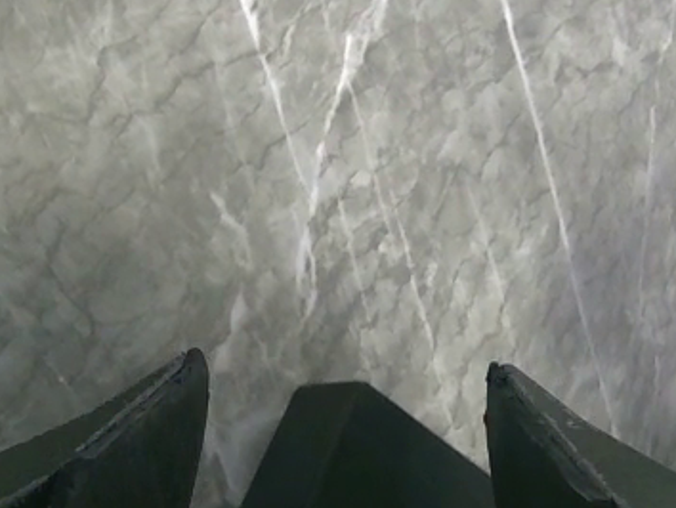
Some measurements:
The distance from the surface at (579, 444) to the surface at (205, 235) is 10 cm.
From the look of it, the surface at (579, 444) is 10 cm from the camera.
The actual distance between the surface at (600, 487) and the surface at (226, 184) is close to 12 cm.
The surface at (205, 235) lies at roughly 17 cm from the camera.
The range from the camera to the surface at (226, 184) is 18 cm.
The photo places the surface at (510, 495) at a depth of 12 cm.
As the crow flies, the surface at (94, 140) to the surface at (510, 495) is 11 cm.
